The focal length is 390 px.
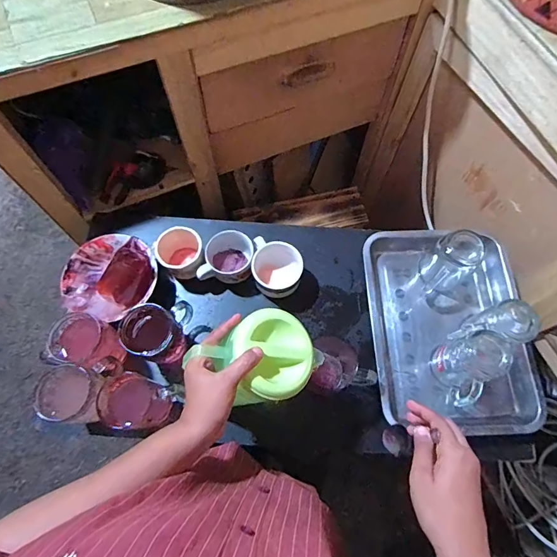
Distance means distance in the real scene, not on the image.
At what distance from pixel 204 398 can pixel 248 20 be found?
539mm

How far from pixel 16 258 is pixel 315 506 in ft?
5.516

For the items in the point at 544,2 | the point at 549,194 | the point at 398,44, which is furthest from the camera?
the point at 398,44

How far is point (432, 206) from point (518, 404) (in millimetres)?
469

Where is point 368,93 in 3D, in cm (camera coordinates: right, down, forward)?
(20.2, -41.4, 86.8)

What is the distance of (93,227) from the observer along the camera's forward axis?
812 mm

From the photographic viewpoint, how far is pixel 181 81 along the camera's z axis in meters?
0.635

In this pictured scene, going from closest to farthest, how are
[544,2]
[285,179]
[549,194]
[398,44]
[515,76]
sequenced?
[544,2] < [515,76] < [549,194] < [398,44] < [285,179]

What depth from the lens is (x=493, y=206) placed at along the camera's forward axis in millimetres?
778

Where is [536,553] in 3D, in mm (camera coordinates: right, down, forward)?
(694, 738, 1057)

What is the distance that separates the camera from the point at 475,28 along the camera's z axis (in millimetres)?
623

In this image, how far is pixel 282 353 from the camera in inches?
19.23

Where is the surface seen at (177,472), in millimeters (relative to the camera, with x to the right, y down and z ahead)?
(-107, 206, 426)

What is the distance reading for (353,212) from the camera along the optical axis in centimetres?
90.0

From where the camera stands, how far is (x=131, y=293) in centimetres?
67.6

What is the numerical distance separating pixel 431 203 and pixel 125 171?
68.5cm

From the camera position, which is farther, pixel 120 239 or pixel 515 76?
pixel 120 239

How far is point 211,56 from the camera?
0.620 meters

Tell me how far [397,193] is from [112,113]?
0.728 meters

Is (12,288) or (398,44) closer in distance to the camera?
(398,44)

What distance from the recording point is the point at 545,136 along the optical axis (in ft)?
1.937

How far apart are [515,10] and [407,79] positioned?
0.274 metres

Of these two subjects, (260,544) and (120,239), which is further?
(120,239)
